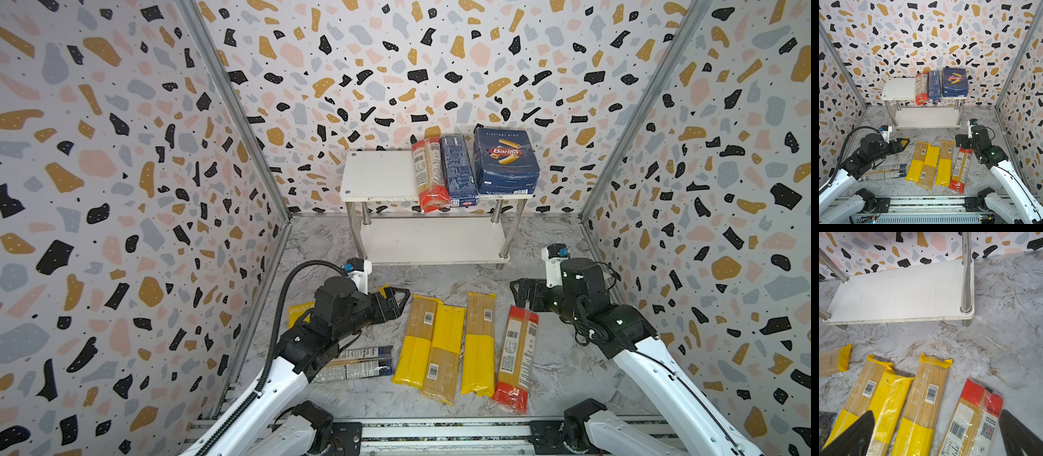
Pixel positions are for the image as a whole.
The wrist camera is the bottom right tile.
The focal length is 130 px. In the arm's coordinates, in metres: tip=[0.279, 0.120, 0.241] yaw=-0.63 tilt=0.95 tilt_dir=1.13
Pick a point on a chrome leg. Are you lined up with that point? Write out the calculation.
Chrome leg: pixel (966, 281)
Where the gripper would land if it went straight down: (959, 412)
Offset right in the picture ≈ 0.042 m
Offset up in the picture ≈ 0.204 m
Picture right, in the arm's axes = (cos(yaw), sin(yaw)) = (cos(-0.63), sin(-0.63)) = (0.808, -0.589)
Picture up, in the arm's axes = (-sin(yaw), cos(yaw)) = (0.589, 0.808)
Move = offset right × picture right + offset up × picture up = 0.042 × (0.808, -0.589) + 0.204 × (0.589, 0.808) = (0.154, 0.140) m
New position = tip + move = (0.279, 0.120) + (0.154, 0.140) = (0.433, 0.260) m
Distance to move = √(0.154² + 0.140²) = 0.208 m
Lined up (within 0.02 m)? 0.208 ≥ 0.02, so no
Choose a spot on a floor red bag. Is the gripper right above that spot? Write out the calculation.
Floor red bag: pixel (972, 420)
Where the gripper would land if it went straight down: (959, 412)
Offset right in the picture ≈ 0.026 m
Offset up in the picture ≈ -0.014 m
Picture right, in the arm's axes = (cos(yaw), sin(yaw)) = (cos(-0.63), sin(-0.63)) = (0.808, -0.589)
Picture up, in the arm's axes = (-sin(yaw), cos(yaw)) = (0.589, 0.808)
Move = offset right × picture right + offset up × picture up = 0.026 × (0.808, -0.589) + (-0.014) × (0.589, 0.808) = (0.013, -0.027) m
New position = tip + move = (0.279, 0.120) + (0.013, -0.027) = (0.292, 0.093) m
Distance to move = √(0.013² + (-0.027)²) = 0.030 m
Lined up (within 0.02 m)? 0.030 ≥ 0.02, so no
